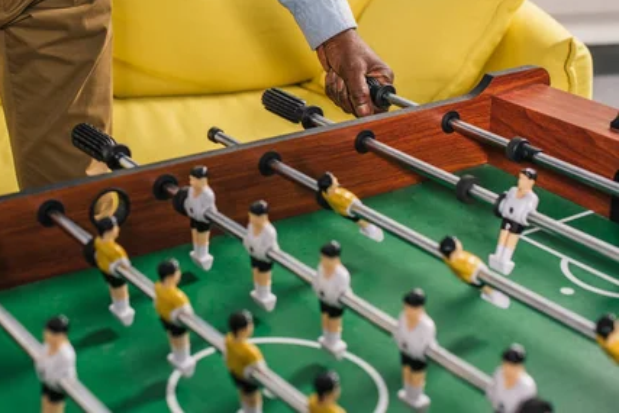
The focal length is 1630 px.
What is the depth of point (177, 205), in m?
1.87
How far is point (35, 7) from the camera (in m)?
2.48
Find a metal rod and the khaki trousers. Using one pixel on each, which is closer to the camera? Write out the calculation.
Metal rod: pixel (434, 248), depth ≈ 179.0 cm
Khaki trousers: pixel (23, 36), depth ≈ 250.1 cm
Comparison: 179.0 < 250.1
Answer: metal rod
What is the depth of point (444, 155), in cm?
216.3
